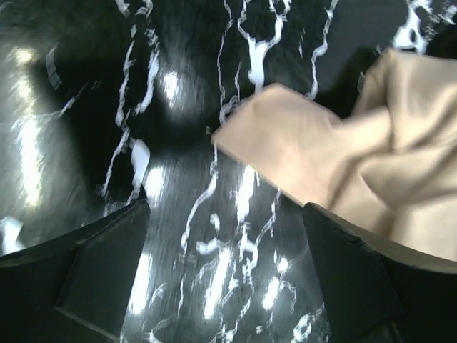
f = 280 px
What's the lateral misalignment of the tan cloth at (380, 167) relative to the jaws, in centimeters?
right 9.1
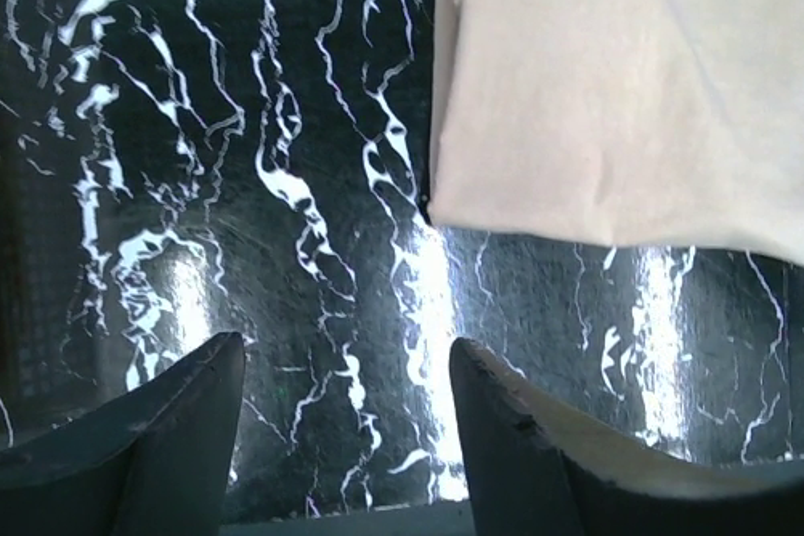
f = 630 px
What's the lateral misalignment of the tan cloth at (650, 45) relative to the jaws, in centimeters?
right 14.6
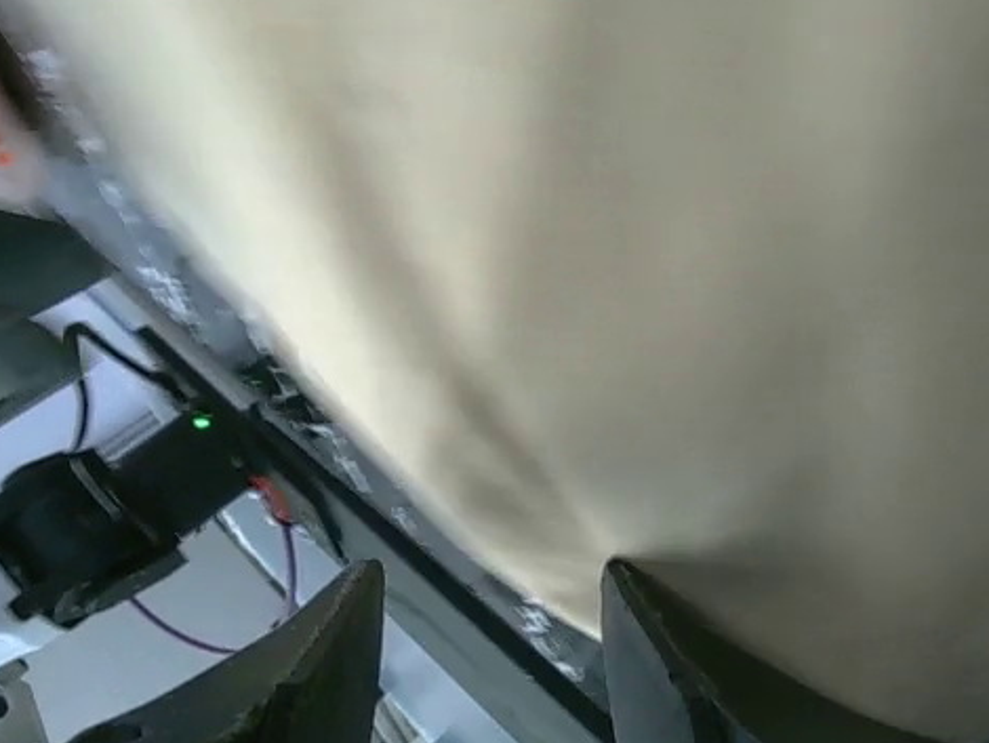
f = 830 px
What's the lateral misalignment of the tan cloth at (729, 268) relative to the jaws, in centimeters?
right 3.0
